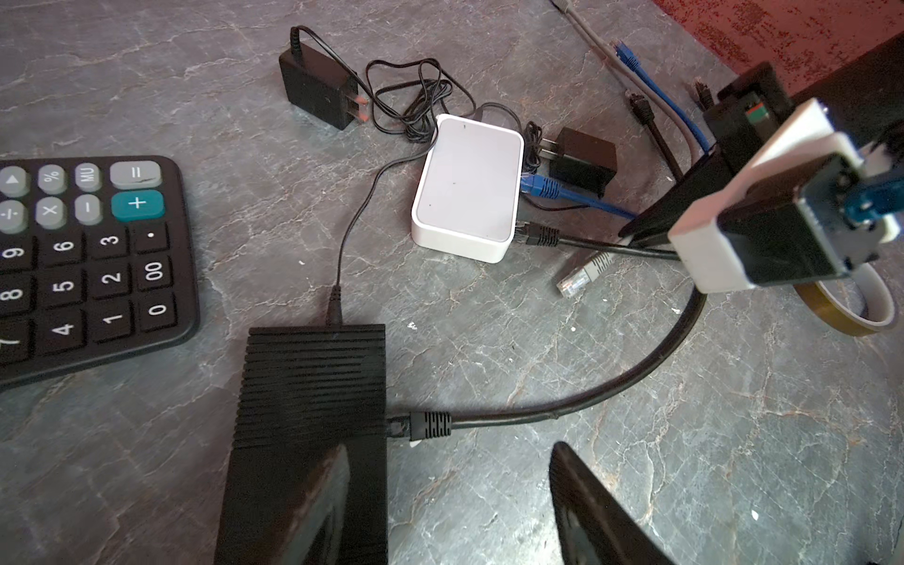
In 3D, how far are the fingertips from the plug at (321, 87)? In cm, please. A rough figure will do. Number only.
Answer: 24
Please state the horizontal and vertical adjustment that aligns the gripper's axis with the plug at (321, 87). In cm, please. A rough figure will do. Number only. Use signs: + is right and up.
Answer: [-9, 10]
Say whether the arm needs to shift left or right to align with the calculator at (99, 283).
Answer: left
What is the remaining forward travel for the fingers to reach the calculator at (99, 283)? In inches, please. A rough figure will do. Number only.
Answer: 3
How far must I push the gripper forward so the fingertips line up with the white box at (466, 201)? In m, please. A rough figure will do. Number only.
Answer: 0.16
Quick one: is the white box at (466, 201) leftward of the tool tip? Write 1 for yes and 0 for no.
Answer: 0
